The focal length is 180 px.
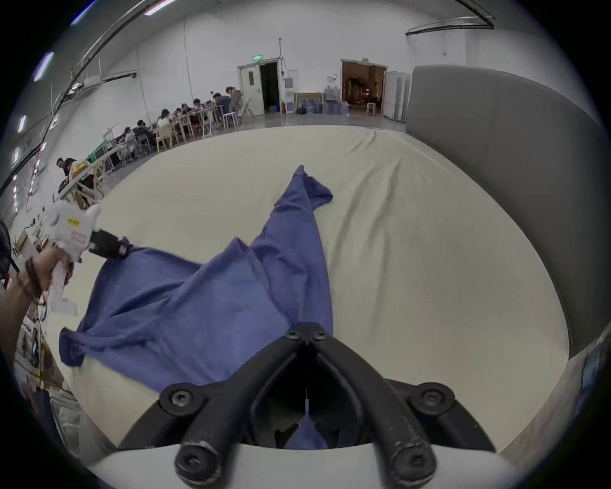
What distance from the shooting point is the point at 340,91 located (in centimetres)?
459.7

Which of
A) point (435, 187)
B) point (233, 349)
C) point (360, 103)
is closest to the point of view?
point (233, 349)

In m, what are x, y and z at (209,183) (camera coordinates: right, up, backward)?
(-0.286, 0.183, -0.475)

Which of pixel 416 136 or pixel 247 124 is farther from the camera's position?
pixel 247 124

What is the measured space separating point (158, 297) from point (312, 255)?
0.843 feet

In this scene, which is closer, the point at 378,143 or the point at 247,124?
the point at 378,143

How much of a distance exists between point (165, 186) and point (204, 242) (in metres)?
0.44

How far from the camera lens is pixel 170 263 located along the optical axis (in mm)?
259

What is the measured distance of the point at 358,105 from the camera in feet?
18.64

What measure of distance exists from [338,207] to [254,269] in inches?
8.25

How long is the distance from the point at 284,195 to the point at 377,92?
26.133ft

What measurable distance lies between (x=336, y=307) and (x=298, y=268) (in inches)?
2.86

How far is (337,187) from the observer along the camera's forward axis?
1.362 feet

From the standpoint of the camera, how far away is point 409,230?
1.004 feet

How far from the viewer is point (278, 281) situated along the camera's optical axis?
0.24 metres

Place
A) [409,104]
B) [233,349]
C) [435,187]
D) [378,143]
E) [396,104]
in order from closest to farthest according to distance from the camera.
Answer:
[233,349] < [435,187] < [378,143] < [409,104] < [396,104]

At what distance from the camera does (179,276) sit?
243mm

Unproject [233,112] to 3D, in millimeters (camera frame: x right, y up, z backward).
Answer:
(-1830, 3365, -3561)

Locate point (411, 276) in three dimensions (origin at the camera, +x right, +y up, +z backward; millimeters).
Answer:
(159, -47, -238)

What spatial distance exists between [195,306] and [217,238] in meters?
0.14

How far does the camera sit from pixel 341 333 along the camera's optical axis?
0.19 m

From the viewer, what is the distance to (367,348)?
177 mm

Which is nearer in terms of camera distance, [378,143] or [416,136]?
[378,143]
